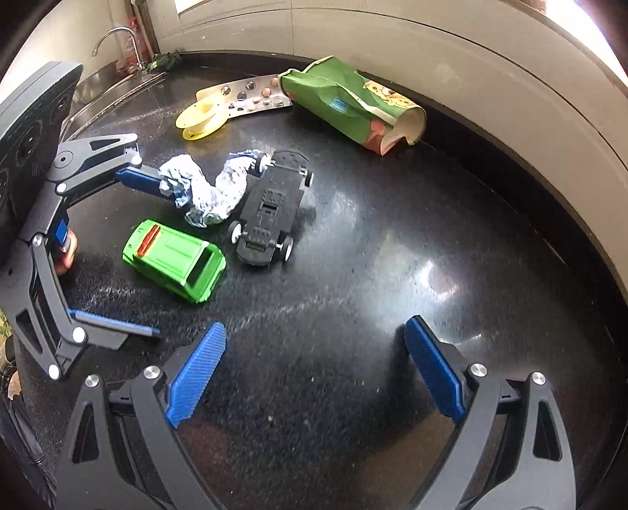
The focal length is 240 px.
nearer the camera, point (319, 141) or point (217, 255) ... Point (217, 255).
point (502, 263) camera range ... 133 millimetres.
point (473, 272) observed depth ... 131 millimetres.
depth at point (262, 123) ... 209 millimetres.
